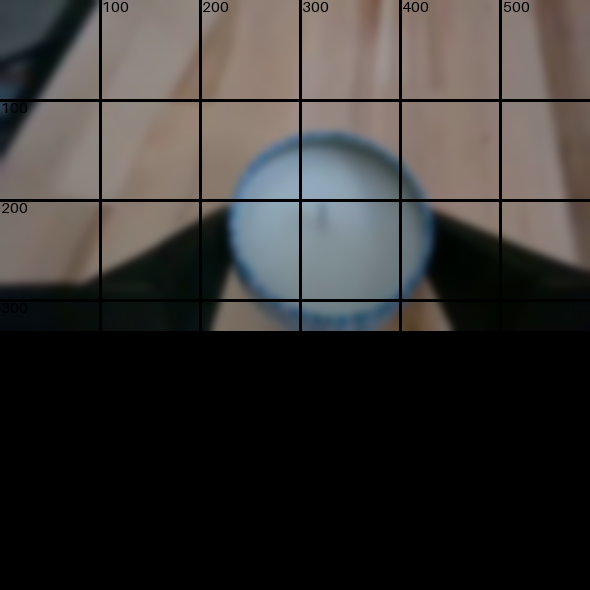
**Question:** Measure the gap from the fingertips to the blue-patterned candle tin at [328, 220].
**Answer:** ~1.2 cm

